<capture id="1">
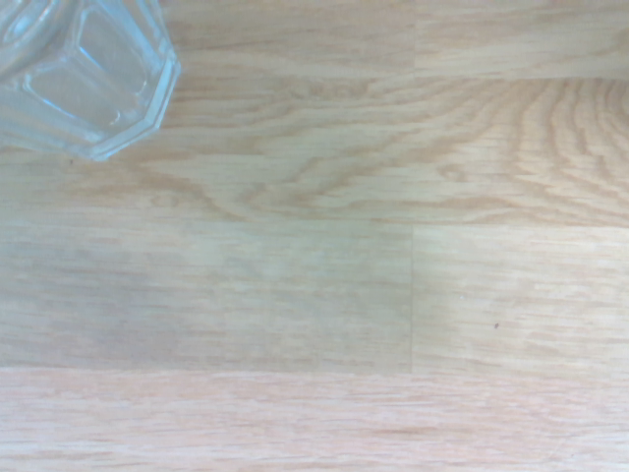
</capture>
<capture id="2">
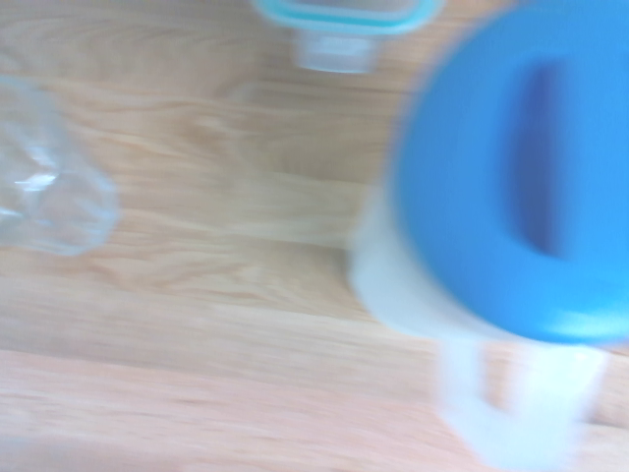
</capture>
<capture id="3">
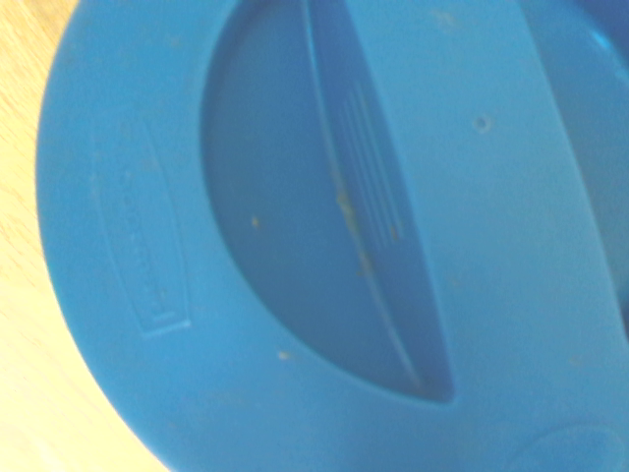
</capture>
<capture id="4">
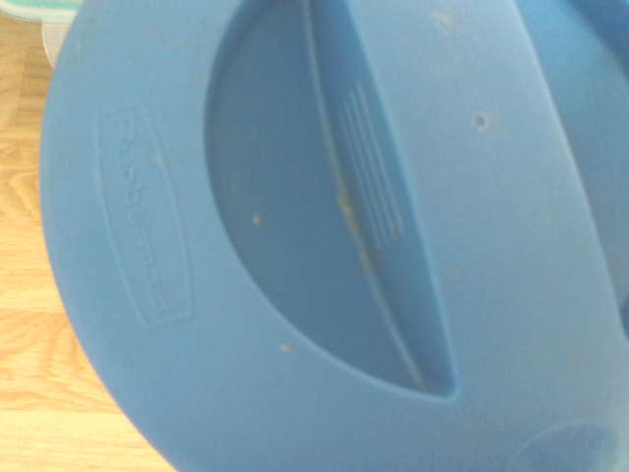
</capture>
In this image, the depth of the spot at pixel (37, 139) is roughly 33.6 cm.
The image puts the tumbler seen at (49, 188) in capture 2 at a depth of 43.3 cm.
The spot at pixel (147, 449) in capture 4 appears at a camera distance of 30.9 cm.
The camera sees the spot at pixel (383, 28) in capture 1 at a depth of 20.7 cm.
